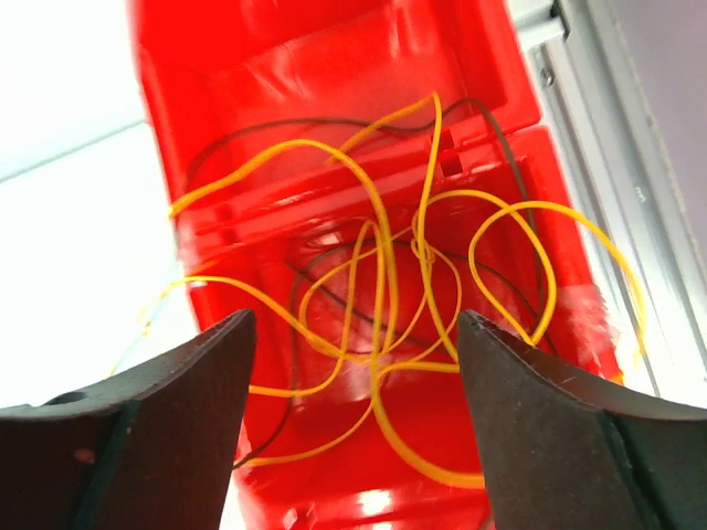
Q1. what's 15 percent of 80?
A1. 12

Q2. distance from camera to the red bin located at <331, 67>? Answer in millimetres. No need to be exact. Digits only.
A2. 245

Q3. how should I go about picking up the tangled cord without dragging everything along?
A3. Pinch one exposed loop and lift slowly, since the strands cross and could snag on each other.

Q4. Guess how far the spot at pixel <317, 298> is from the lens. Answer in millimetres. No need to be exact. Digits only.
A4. 240

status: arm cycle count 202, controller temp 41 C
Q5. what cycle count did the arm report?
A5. The arm reported a cycle count of 202.

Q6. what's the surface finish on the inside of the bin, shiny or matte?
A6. shiny, with bright reflections

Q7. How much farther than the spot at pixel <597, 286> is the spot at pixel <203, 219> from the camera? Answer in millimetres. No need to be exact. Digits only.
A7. 32

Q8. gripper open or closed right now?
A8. It's open, with a wide gap between the two dark fingers.

